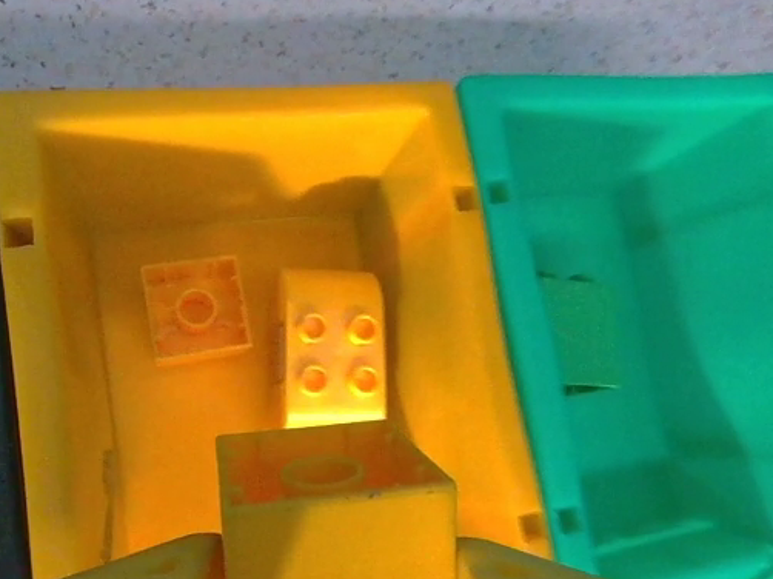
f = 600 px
**Question:** For someone behind the camera facing the same way, is the yellow bin @ (x=66, y=167) on their left-hand side?
**Answer:** Yes.

**Question:** Which way must the camera pan, right or left, for the green bin @ (x=696, y=213) to leave the frame without ever passing the middle?
**Answer:** Left.

**Question:** Using a depth slice that isolates whichever of the yellow brick @ (x=330, y=488) and the four-stud block @ (x=330, y=350) is nearer, would the slice exclude the four-stud block @ (x=330, y=350)?
**Answer:** Yes.

**Question:** Suppose the planner flips the frame vertically. Which side, right or left, holds the yellow bin @ (x=66, y=167)?
**Answer:** Left.

**Question:** Ranked by vertical place in the image, with rank 1 nearest the top edge, which of the yellow brick @ (x=330, y=488) or the four-stud block @ (x=330, y=350) has the higher-numbered rank?
**Answer:** The yellow brick.

**Question:** With a gradient filter shading the lower part of the frame, which of the four-stud block @ (x=330, y=350) or the yellow brick @ (x=330, y=488) receives heavier shading?
**Answer:** The yellow brick.

